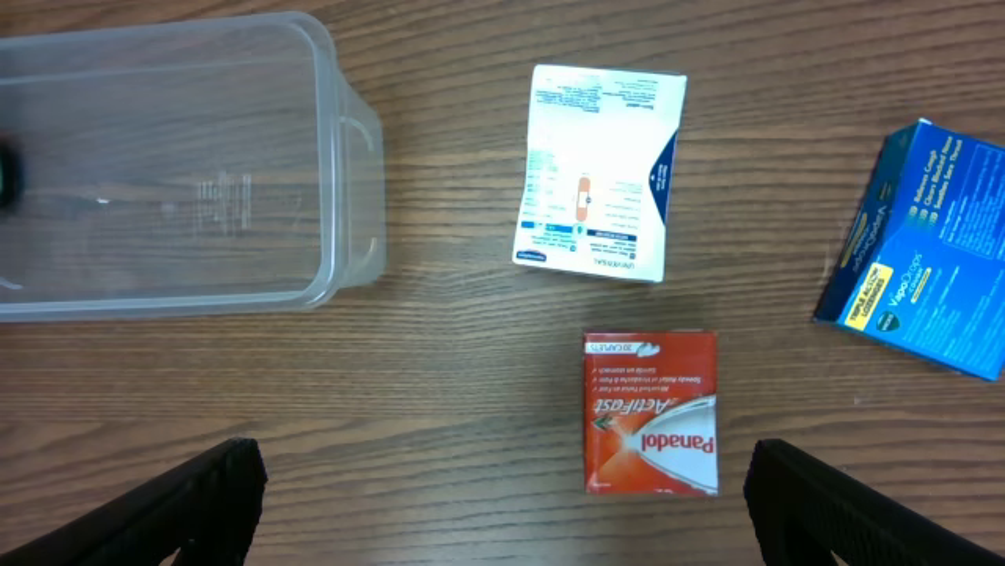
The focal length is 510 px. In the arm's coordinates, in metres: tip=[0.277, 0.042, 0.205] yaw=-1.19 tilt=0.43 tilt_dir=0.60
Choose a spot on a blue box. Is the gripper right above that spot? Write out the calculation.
Blue box: pixel (916, 290)
Where the gripper would land: (535, 334)
Offset right in the image ≈ 0.194 m
Offset up in the image ≈ 0.030 m
Image right, in the arm's axes = (cos(yaw), sin(yaw)) = (cos(-1.19), sin(-1.19)) = (0.372, -0.928)
Image up, in the arm's axes = (-sin(yaw), cos(yaw)) = (0.928, 0.372)
Move = offset right × image right + offset up × image up = 0.194 × (0.372, -0.928) + 0.030 × (0.928, 0.372) = (0.100, -0.169) m
New position = tip + move = (0.277, 0.042) + (0.100, -0.169) = (0.377, -0.127) m
Length of the move = √(0.100² + (-0.169)²) = 0.196 m
Lined up (within 0.02 m)? 0.196 ≥ 0.02, so no
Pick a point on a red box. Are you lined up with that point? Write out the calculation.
Red box: pixel (650, 368)
Where the gripper would land: (535, 334)
Offset right in the image ≈ 0.064 m
Offset up in the image ≈ -0.014 m
Image right, in the arm's axes = (cos(yaw), sin(yaw)) = (cos(-1.19), sin(-1.19)) = (0.372, -0.928)
Image up, in the arm's axes = (-sin(yaw), cos(yaw)) = (0.928, 0.372)
Move = offset right × image right + offset up × image up = 0.064 × (0.372, -0.928) + (-0.014) × (0.928, 0.372) = (0.011, -0.065) m
New position = tip + move = (0.277, 0.042) + (0.011, -0.065) = (0.288, -0.023) m
Length of the move = √(0.011² + (-0.065)²) = 0.066 m
Lined up (within 0.02 m)? 0.066 ≥ 0.02, so no
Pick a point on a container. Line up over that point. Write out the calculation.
Container: pixel (190, 131)
Where the gripper would land: (535, 334)
Offset right in the image ≈ -0.231 m
Offset up in the image ≈ 0.129 m
Image right, in the arm's axes = (cos(yaw), sin(yaw)) = (cos(-1.19), sin(-1.19)) = (0.372, -0.928)
Image up, in the arm's axes = (-sin(yaw), cos(yaw)) = (0.928, 0.372)
Move = offset right × image right + offset up × image up = -0.231 × (0.372, -0.928) + 0.129 × (0.928, 0.372) = (0.034, 0.262) m
New position = tip + move = (0.277, 0.042) + (0.034, 0.262) = (0.311, 0.304) m
Length of the move = √(0.034² + 0.262²) = 0.264 m
Lined up to begin with (within 0.02 m)? 0.264 ≥ 0.02, so no
